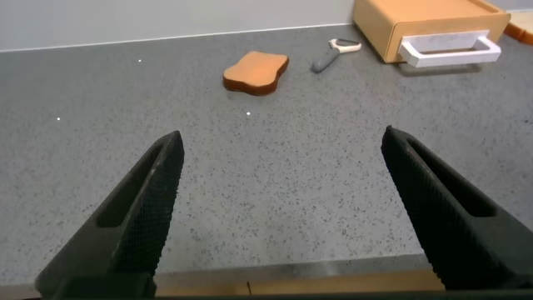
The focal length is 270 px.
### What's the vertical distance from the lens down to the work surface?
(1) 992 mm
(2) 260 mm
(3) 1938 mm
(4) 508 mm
2

